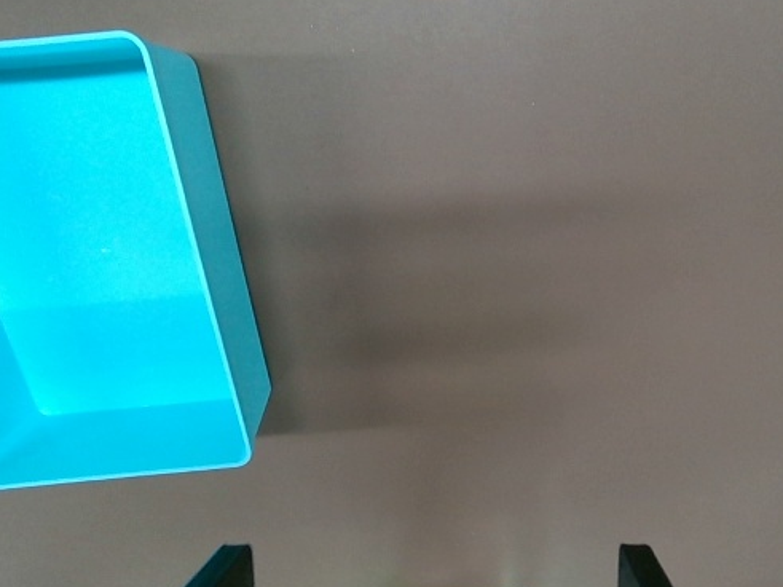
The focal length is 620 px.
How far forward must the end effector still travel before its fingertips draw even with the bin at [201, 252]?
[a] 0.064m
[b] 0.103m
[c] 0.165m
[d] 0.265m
[d]
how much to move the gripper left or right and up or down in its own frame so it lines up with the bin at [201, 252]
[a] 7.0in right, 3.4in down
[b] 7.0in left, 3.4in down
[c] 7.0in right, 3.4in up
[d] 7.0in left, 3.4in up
[d]
